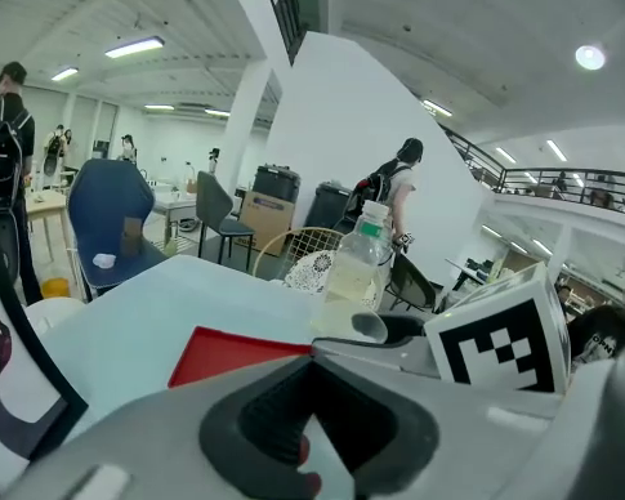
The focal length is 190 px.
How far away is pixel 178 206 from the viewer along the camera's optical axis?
1504 millimetres

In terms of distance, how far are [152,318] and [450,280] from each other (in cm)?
428.9

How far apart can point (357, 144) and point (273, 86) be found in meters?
1.582

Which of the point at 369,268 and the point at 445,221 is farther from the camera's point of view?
the point at 445,221

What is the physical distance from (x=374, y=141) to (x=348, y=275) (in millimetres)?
3079

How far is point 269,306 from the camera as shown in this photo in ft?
1.212

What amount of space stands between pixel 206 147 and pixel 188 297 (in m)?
5.164

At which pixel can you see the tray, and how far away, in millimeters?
[233, 355], 234 millimeters

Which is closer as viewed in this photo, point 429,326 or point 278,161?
point 429,326

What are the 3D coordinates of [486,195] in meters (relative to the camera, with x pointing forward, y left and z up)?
(4.363, -4.901, 1.605)

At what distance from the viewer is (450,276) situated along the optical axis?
10.801ft

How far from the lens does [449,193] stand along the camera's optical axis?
2.901 metres

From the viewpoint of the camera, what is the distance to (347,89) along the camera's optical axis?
2.519 metres

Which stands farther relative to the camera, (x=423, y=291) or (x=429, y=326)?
(x=423, y=291)

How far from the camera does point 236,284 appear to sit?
401 millimetres

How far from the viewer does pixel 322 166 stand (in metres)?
2.814

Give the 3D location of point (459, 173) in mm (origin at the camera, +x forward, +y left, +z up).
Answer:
(2799, -2523, 1348)

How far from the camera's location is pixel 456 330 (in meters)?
0.083
